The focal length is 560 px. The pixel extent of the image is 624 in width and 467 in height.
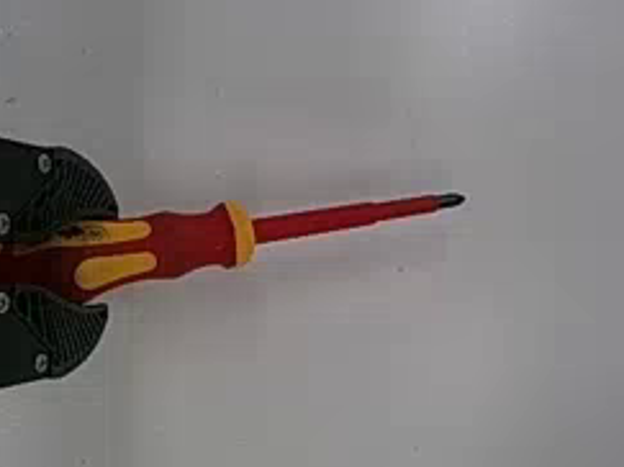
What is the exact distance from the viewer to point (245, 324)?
0.784 feet

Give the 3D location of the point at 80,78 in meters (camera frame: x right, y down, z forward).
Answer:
(-0.090, -0.060, 0.214)

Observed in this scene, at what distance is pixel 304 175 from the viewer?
0.250 metres

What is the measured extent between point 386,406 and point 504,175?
13.2cm

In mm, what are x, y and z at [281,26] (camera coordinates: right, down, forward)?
(-14, -90, 246)

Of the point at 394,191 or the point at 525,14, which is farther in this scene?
the point at 525,14

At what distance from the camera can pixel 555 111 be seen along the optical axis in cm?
30.5

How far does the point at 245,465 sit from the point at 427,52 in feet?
0.689

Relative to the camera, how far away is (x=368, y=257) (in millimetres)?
262

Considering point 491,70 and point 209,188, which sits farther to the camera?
point 491,70

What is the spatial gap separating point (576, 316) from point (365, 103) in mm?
168

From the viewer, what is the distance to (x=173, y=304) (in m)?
0.227

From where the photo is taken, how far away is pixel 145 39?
22.3 centimetres

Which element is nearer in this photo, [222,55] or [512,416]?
[222,55]

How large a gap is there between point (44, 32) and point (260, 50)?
8.6cm

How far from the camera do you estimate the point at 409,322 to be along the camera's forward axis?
27.1cm

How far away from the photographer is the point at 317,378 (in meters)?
0.252

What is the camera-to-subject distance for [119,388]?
218 mm

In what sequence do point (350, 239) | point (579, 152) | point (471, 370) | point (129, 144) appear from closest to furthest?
point (129, 144), point (350, 239), point (471, 370), point (579, 152)

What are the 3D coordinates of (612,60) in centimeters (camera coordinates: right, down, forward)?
(16.6, -9.6, 32.0)

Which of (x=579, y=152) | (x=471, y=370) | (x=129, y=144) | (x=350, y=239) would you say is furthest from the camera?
(x=579, y=152)

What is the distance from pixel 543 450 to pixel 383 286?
0.449 ft

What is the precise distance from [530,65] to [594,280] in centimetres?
12.4
